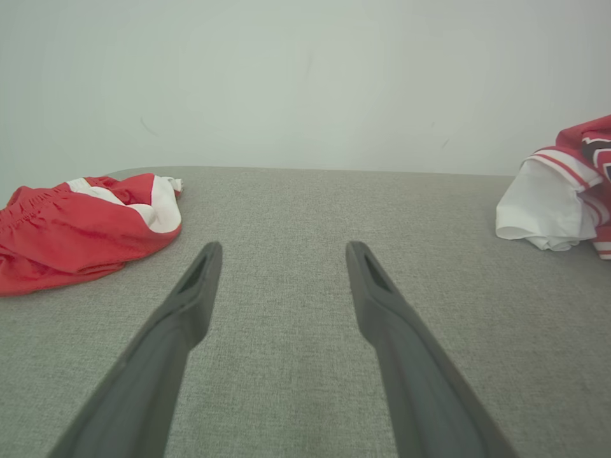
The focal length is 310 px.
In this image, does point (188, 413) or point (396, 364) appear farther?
point (188, 413)

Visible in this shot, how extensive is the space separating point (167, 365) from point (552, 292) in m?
0.285

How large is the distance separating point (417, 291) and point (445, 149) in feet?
1.539

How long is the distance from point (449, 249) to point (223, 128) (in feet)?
1.563

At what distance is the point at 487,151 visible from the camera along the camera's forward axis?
62.1cm

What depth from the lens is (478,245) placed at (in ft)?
0.947

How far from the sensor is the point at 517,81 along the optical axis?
0.562 meters

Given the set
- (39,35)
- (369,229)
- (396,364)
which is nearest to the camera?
(396,364)

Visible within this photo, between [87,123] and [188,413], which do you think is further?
[87,123]

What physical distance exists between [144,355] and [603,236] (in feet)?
1.197

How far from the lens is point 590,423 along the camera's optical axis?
16.9 centimetres

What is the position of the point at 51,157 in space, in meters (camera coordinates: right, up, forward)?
(-0.551, 0.157, 0.610)

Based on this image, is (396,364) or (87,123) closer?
(396,364)

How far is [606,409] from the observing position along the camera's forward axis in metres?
0.175

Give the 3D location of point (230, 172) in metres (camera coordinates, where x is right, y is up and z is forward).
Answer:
(-0.110, 0.082, 0.438)

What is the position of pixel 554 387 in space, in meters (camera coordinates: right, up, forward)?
(0.149, -0.095, 0.184)

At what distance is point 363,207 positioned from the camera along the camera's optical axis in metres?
0.344

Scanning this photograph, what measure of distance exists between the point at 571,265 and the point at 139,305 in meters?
0.358

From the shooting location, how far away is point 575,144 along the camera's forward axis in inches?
10.81

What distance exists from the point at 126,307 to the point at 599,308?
35.4 cm

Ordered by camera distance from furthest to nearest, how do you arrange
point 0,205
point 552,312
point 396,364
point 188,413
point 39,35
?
point 0,205
point 39,35
point 552,312
point 188,413
point 396,364

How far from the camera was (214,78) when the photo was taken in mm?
551

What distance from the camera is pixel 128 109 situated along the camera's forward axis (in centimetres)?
57.0
